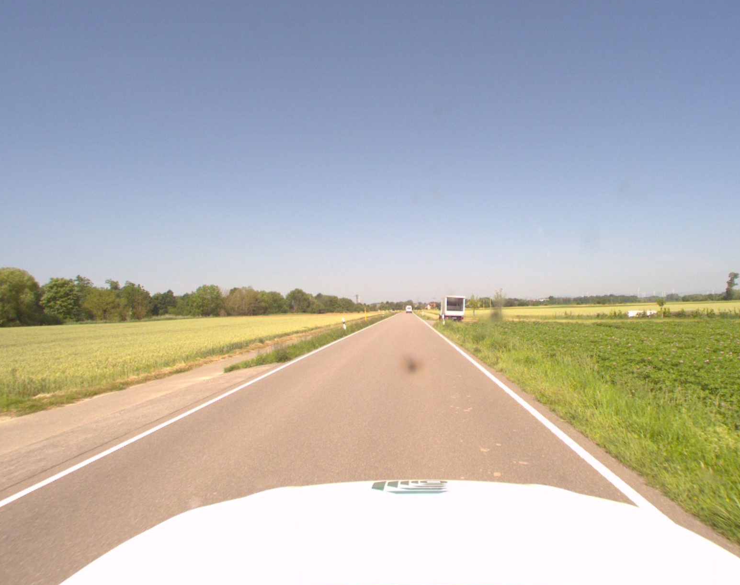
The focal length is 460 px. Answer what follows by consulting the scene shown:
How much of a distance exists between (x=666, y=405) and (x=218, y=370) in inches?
521

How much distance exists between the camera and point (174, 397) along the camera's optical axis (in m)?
9.87

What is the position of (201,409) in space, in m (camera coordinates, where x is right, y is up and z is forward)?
(-2.78, -1.94, 7.97)

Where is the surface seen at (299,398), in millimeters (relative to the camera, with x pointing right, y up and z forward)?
(-1200, -1829, 8162)

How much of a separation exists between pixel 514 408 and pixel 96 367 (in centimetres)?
1489

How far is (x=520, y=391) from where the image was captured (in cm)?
796

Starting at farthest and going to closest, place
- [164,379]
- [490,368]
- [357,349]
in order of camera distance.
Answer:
[357,349] > [164,379] > [490,368]

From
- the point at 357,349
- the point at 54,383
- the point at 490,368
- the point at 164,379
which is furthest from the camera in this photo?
the point at 357,349

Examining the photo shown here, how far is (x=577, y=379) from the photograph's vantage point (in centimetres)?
748

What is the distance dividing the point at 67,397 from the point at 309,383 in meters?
5.88

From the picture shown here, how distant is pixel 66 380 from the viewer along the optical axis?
13903 mm

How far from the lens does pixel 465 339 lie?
1775 centimetres

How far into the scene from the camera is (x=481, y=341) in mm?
16954

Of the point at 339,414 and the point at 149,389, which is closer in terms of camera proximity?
the point at 339,414

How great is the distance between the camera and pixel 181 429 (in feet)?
21.6

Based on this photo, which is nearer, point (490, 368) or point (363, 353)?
point (490, 368)

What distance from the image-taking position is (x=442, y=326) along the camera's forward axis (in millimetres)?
30351

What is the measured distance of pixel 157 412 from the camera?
8.01 meters

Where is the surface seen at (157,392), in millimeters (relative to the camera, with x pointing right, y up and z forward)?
(-5025, -2378, 11477)

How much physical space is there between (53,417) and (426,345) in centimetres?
1201

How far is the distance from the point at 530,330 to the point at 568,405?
71.4 ft

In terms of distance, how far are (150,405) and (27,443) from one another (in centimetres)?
221

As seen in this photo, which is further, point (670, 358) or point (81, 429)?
point (670, 358)
